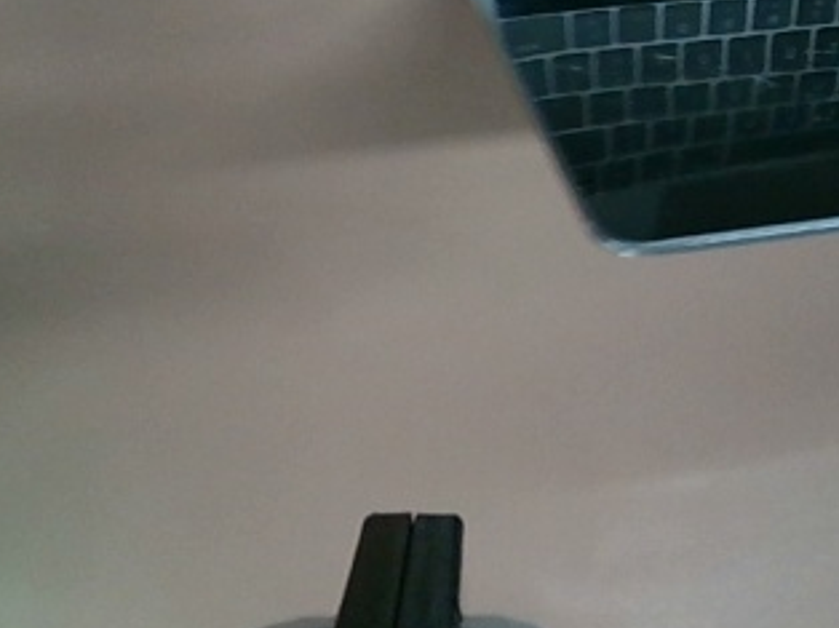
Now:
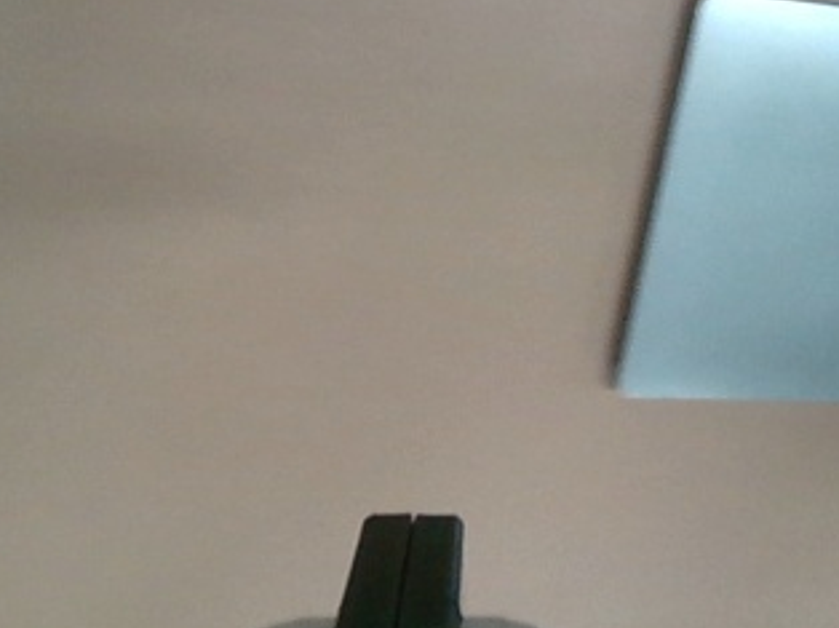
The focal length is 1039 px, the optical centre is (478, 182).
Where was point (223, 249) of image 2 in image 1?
out of view
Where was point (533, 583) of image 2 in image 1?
[420, 256]
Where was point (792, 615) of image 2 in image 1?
[796, 273]
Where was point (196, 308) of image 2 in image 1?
out of view
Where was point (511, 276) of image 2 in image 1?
out of view
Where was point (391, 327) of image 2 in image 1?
out of view
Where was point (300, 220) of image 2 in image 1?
out of view
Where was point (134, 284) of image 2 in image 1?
out of view
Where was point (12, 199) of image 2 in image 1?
out of view
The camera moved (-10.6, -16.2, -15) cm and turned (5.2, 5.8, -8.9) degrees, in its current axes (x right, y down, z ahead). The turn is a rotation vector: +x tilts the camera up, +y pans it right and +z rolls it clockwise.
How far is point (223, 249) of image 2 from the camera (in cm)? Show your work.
Match in image 1: out of view, so can't triangulate
Depth by eye ≈ 46.9 cm
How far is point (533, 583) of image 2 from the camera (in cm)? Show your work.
Match in image 1: (420, 256)
Lens distortion: small
Without the rotation = (420, 256) rotated by (-5.2, -5.8, 8.9) degrees = (294, 334)
Parallax in y = 334 − 583 = -249 px
Pixels from centre = 334 − 182 = 152 px
Depth = (focal length × move down − pixels from centre × move ahead) ÷ parallax = (1039 × (-16.2) − 152 × (-15)) ÷ (-249) = (-16831.8 − (-2280)) ÷ (-249) = -14551.8 ÷ (-249) = 58.4 cm
